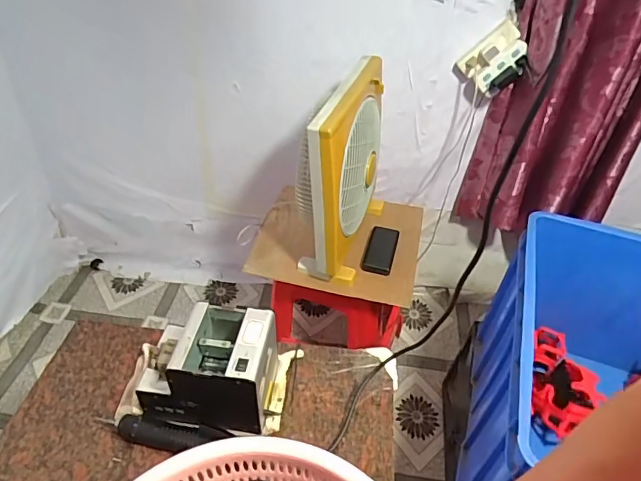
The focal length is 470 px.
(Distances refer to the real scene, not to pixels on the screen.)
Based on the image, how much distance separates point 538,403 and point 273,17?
3.541 feet

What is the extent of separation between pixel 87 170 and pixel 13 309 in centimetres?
53.8

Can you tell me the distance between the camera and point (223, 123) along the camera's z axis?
1500 millimetres

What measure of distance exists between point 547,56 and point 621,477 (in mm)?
1146

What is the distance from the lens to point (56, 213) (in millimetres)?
1688

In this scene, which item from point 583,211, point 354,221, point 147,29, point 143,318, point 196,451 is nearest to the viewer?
point 196,451

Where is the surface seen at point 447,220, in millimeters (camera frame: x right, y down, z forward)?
(441, -70, 1624)

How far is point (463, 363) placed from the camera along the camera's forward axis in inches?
56.06

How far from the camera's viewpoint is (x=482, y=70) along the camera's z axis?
50.99 inches

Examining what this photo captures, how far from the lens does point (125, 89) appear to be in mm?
1414

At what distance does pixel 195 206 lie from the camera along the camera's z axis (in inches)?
65.59

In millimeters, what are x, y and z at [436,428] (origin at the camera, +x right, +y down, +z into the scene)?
(355, 576, 1435)

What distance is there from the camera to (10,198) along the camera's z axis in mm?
1587

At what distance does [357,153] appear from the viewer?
3.379ft

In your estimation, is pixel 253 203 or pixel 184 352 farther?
pixel 253 203

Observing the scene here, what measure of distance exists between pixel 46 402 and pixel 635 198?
1724 millimetres

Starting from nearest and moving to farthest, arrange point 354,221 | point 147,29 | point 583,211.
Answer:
point 354,221 < point 147,29 < point 583,211

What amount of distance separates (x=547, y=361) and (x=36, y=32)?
62.72 inches

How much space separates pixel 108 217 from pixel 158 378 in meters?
1.179

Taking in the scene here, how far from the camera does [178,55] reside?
4.201ft

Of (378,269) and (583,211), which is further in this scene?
(583,211)

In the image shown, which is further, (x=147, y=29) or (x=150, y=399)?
(x=147, y=29)

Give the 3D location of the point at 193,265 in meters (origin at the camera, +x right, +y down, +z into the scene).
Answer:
(-0.491, 0.099, 1.817)
